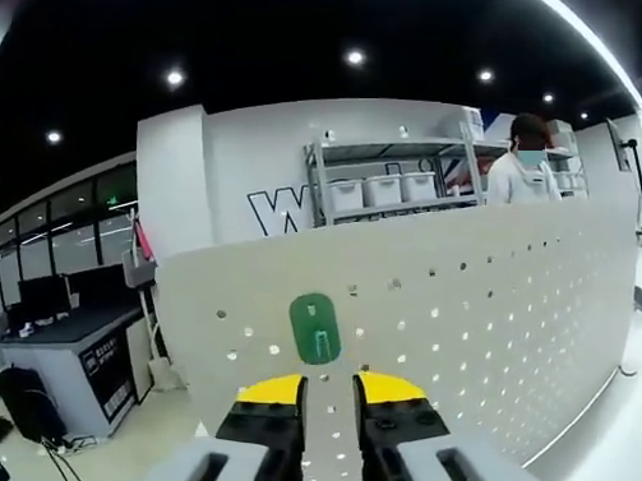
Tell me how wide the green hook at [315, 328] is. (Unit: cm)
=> 2.6 cm
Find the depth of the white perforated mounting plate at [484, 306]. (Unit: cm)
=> 16.9 cm
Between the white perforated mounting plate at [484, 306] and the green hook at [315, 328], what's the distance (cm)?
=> 12.3 cm
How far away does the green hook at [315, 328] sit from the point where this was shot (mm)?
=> 149 mm
